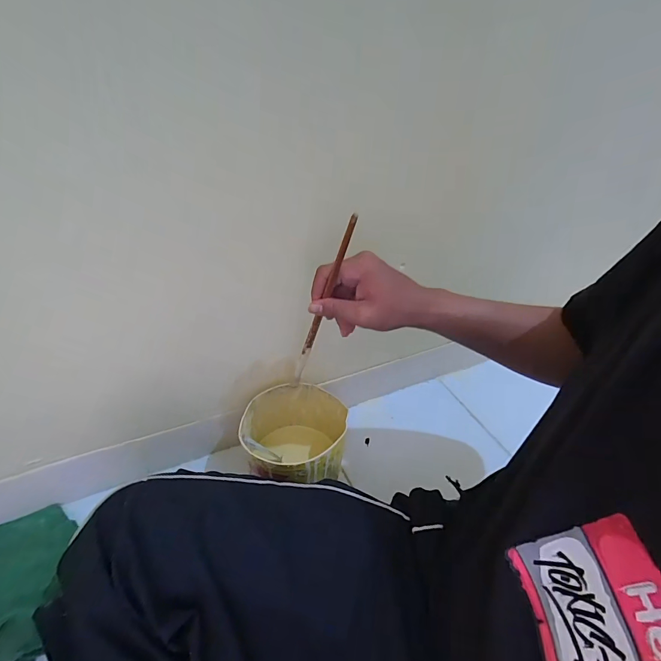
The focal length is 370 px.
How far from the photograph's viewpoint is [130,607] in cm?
30.0

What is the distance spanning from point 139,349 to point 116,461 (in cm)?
20.7

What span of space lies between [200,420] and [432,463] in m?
0.415

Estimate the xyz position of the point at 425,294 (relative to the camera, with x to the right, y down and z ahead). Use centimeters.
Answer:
(10.4, -3.9, 39.9)

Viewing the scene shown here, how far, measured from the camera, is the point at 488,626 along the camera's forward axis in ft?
1.070

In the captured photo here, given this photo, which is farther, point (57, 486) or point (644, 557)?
point (57, 486)

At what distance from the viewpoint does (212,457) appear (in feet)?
2.111

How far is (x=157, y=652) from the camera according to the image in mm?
294

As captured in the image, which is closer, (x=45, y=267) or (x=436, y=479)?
(x=45, y=267)

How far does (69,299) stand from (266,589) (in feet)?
1.272

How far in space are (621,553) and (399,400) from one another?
1.876 ft

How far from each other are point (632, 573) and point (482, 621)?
0.197m

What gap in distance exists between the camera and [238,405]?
0.595 m

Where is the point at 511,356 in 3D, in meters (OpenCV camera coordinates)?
(0.208, 0.030, 0.421)

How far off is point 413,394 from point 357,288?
464 millimetres

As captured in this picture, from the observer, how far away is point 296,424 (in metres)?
0.656

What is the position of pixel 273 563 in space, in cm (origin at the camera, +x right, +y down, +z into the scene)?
(-5.4, 22.3, 35.1)

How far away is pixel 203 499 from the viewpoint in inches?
14.71

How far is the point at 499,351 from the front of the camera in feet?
1.378

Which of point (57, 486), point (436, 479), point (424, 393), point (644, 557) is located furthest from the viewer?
point (424, 393)

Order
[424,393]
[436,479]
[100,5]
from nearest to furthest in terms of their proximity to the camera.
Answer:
1. [100,5]
2. [436,479]
3. [424,393]

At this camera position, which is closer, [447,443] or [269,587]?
[269,587]

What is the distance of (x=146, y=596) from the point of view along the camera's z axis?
305 millimetres
